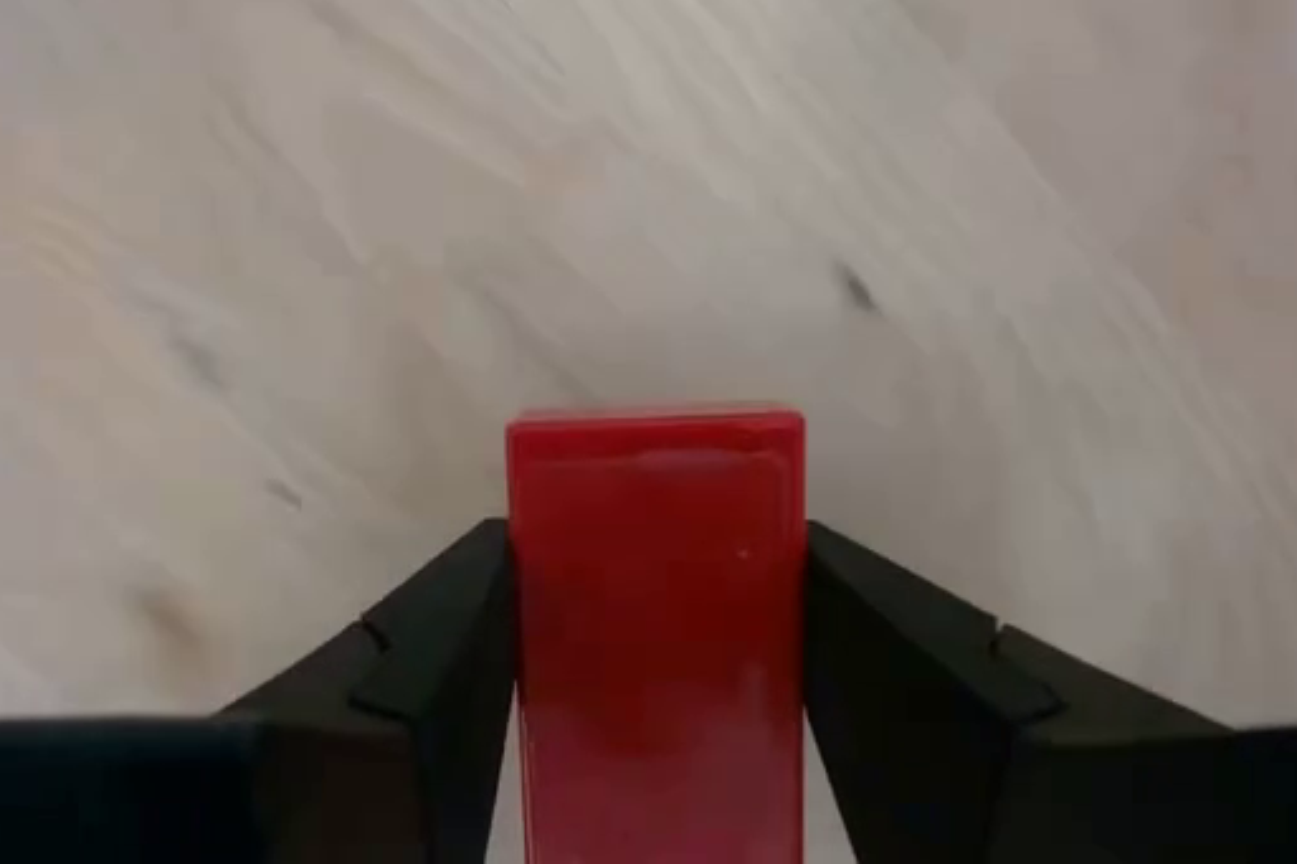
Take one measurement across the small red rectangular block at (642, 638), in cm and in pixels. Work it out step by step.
True size ~ 3.1 cm
Edge pixels: (523, 642), (799, 635)
Apparent size = sqrt((799 - 523)**2 + (642 - 635)**2) = 276 px
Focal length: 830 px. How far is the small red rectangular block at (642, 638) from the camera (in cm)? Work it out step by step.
Distance from the camera = focal length * true size / apparent size = 830 * 3.1 / 276 = 9.3 cm
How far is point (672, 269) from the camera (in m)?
0.134
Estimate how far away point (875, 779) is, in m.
0.078
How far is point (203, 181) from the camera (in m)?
0.142
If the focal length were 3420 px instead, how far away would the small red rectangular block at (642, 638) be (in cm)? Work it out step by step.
Distance from the camera = focal length * true size / apparent size = 3420 * 3.1 / 276 = 38.4 cm
